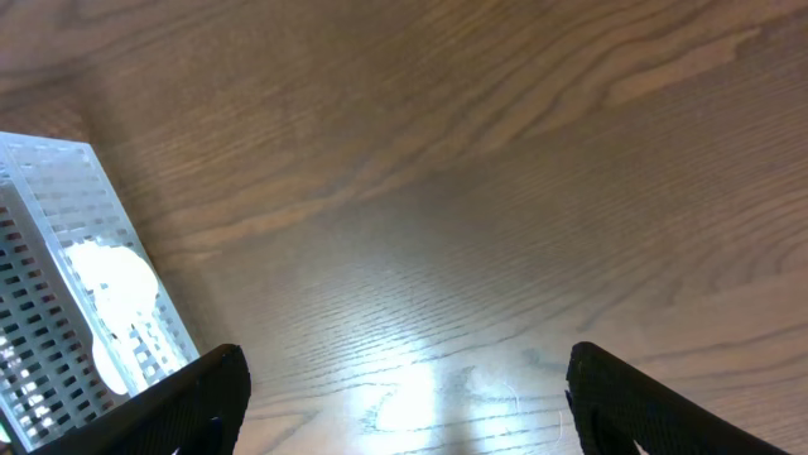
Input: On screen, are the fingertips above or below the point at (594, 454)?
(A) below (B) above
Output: B
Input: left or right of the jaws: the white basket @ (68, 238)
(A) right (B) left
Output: B
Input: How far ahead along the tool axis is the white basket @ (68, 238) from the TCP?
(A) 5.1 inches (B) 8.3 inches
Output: B
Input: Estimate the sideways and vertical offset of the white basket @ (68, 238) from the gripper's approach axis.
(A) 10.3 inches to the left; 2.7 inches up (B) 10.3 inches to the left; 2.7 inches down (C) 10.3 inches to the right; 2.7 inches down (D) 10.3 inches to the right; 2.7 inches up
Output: B
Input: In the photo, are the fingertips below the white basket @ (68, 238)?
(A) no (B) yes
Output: B
